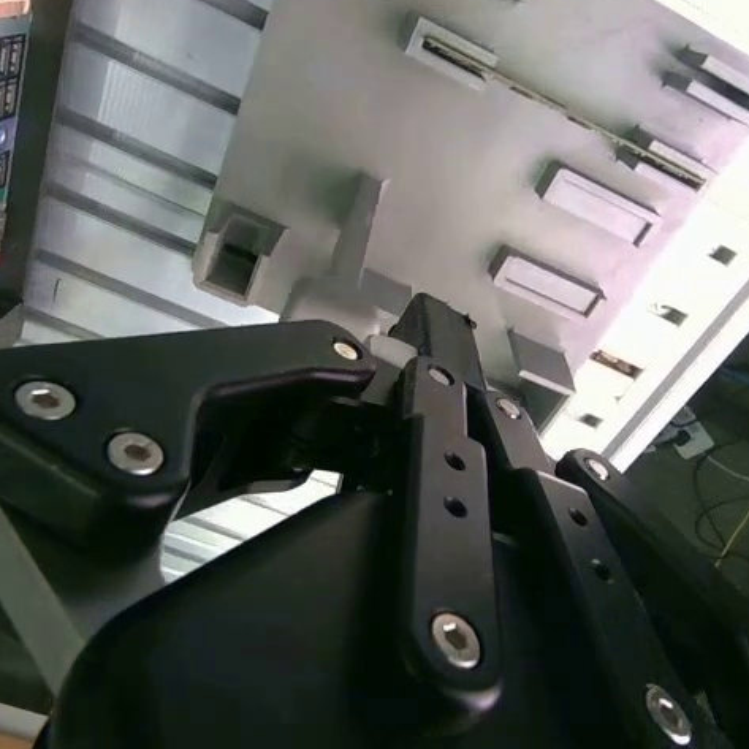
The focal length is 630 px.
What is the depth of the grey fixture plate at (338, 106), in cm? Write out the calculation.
Physical size ≈ 21.7 cm
Edge pixels: (248, 87), (683, 220)
Apparent size = sqrt((683 - 248)^2 + (220 - 87)^2) = 455 px
Depth = focal length * physical size / apparent size = 630 * 21.7 / 455 = 30.0 cm
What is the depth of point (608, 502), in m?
0.114
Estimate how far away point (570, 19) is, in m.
0.264
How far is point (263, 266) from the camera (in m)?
0.288
